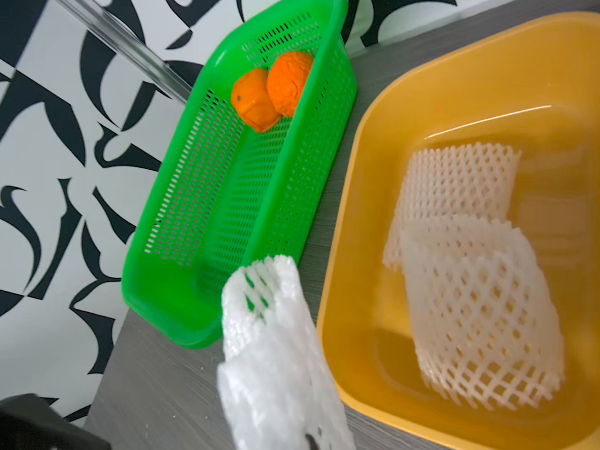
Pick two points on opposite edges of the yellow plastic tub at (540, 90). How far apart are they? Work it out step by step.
True size: about 24.1 cm
Edges: (455, 448), (513, 28)
Apparent size = sqrt((513 - 455)^2 + (448 - 28)^2) = 424 px
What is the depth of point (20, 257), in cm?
56.6
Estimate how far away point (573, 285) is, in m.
0.196
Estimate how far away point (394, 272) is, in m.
0.271
